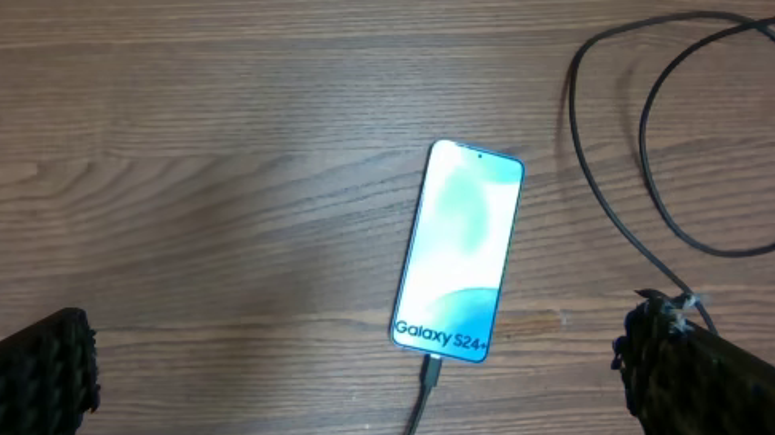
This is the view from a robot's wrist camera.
- side offset from the jaws to the phone (metres; positive means left): -0.08
- the phone depth along approach from the jaw tips (metres): 0.24
